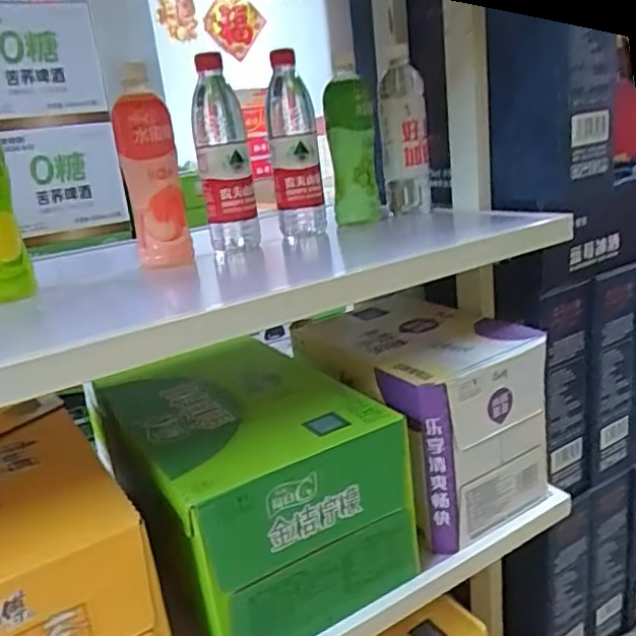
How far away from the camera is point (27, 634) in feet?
1.597

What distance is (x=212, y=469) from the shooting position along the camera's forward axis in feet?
1.946

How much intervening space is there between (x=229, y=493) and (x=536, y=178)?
0.559 meters

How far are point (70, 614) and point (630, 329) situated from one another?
842 millimetres

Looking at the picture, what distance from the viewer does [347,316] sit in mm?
928

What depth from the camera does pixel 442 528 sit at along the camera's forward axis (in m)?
0.739

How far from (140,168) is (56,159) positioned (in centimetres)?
71.5

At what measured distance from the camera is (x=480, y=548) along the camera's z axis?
2.482 ft

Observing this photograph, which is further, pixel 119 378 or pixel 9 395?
pixel 119 378

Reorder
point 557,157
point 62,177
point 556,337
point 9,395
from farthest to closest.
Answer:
point 62,177, point 556,337, point 557,157, point 9,395

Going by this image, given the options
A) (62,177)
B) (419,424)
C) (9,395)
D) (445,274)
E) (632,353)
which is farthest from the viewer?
(62,177)

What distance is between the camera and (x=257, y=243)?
2.512ft

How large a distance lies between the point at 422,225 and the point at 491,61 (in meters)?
0.234

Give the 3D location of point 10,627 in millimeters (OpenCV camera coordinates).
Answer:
(-239, 241, 479)

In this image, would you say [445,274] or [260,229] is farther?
[260,229]

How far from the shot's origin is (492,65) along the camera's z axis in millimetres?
829

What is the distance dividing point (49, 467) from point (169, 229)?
28.4cm

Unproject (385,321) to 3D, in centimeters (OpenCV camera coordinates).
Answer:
(9.8, 0.5, 89.2)

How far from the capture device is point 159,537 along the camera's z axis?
68.1cm

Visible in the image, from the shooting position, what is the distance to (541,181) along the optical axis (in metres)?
0.801

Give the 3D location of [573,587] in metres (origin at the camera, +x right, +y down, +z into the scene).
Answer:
(0.413, 0.436, 0.995)

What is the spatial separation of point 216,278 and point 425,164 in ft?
1.117

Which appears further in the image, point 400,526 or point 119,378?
point 119,378
